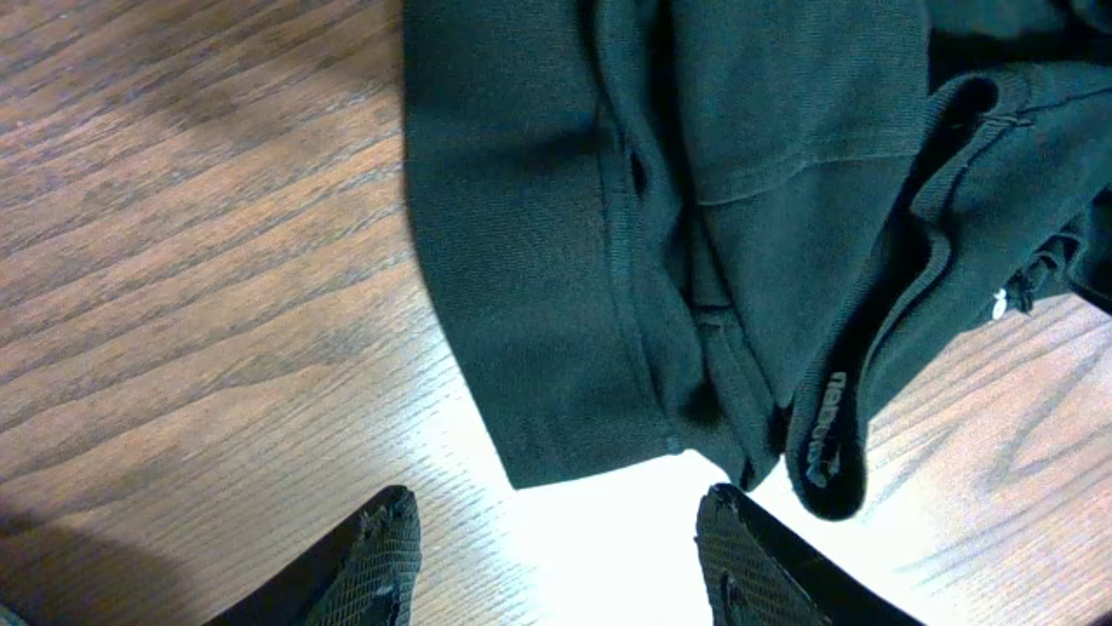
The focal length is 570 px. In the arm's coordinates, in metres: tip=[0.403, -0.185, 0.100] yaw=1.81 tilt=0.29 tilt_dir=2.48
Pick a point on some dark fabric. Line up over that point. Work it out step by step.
Dark fabric: pixel (742, 190)
Where the gripper would land: (489, 330)
Offset right in the picture ≈ 0.071 m
Offset up in the picture ≈ 0.049 m
Picture right, in the arm's axes = (cos(yaw), sin(yaw)) = (cos(1.81), sin(1.81)) = (-0.237, 0.972)
Picture up, in the arm's axes = (-sin(yaw), cos(yaw)) = (-0.972, -0.237)
Move = offset right × picture right + offset up × picture up = 0.071 × (-0.237, 0.972) + 0.049 × (-0.972, -0.237) = (-0.064, 0.057) m
New position = tip + move = (0.403, -0.185) + (-0.064, 0.057) = (0.339, -0.128) m
Distance to move = √((-0.064)² + 0.057²) = 0.086 m
Already lined up (within 0.02 m)? 0.086 ≥ 0.02, so no
